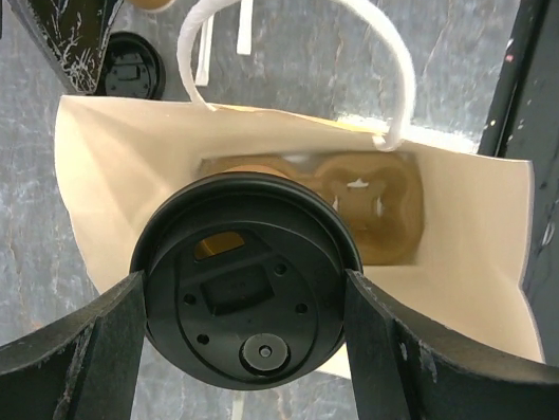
1. Looking at the black lid at (246, 314), how wide is it?
roughly 3.0 inches
2. Depth check: which is nearer the camera, the paper bag at (98, 148) or the black lid at (246, 314)?
the black lid
